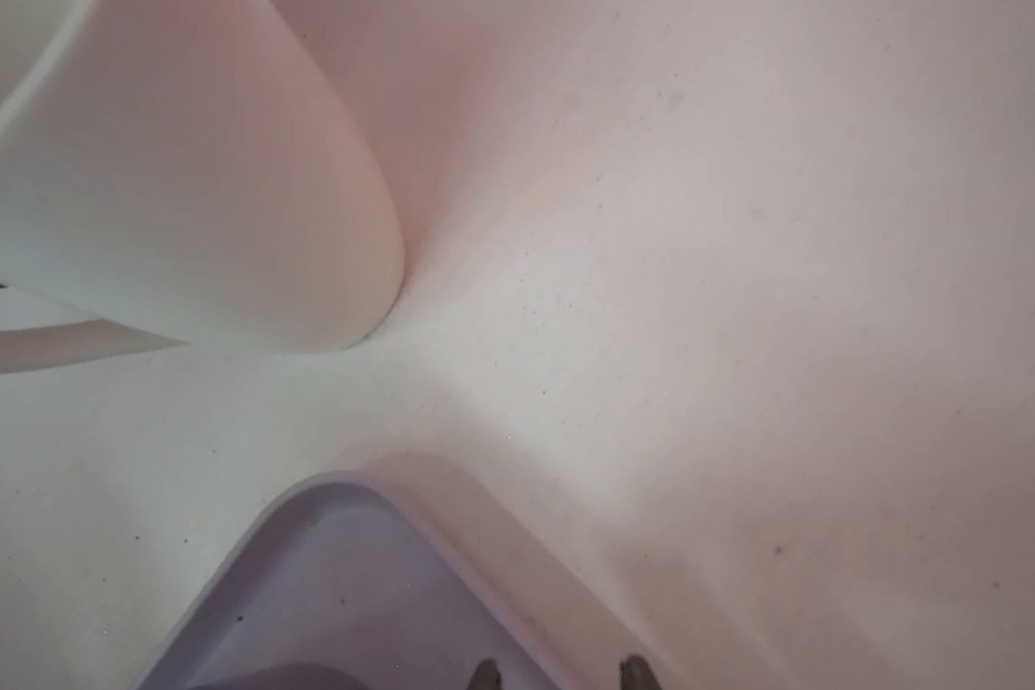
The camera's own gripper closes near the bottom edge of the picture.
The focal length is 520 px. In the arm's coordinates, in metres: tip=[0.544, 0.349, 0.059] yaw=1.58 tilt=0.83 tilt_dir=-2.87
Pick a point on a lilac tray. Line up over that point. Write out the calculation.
Lilac tray: pixel (341, 587)
Spot straight below the gripper: (587, 657)
Gap right in the image ~ -0.072 m
Gap up in the image ~ 0.016 m
Image right, in the arm's axes = (cos(yaw), sin(yaw)) = (cos(1.58), sin(1.58)) = (-0.009, 1.000)
Image up, in the arm's axes = (-sin(yaw), cos(yaw)) = (-1.000, -0.009)
Move = gap right * image right + gap up * image up = -0.072 * (-0.009, 1.000) + 0.016 * (-1.000, -0.009) = (-0.015, -0.072) m
Target = tip + move = (0.544, 0.349) + (-0.015, -0.072) = (0.529, 0.277) m
Length of the move = sqrt((-0.015)**2 + (-0.072)**2) = 0.074 m
Already lined up (within 0.02 m)? 0.074 >= 0.02, so no
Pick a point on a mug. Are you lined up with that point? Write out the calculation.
Mug: pixel (97, 136)
Spot straight below the gripper: (587, 657)
Gap right in the image ~ -0.058 m
Gap up in the image ~ 0.082 m
Image right, in the arm's axes = (cos(yaw), sin(yaw)) = (cos(1.58), sin(1.58)) = (-0.009, 1.000)
Image up, in the arm's axes = (-sin(yaw), cos(yaw)) = (-1.000, -0.009)
Move = gap right * image right + gap up * image up = -0.058 * (-0.009, 1.000) + 0.082 * (-1.000, -0.009) = (-0.081, -0.059) m
Target = tip + move = (0.544, 0.349) + (-0.081, -0.059) = (0.463, 0.290) m
Length of the move = sqrt((-0.081)**2 + (-0.059)**2) = 0.100 m
Lined up (within 0.02 m)? 0.100 >= 0.02, so no
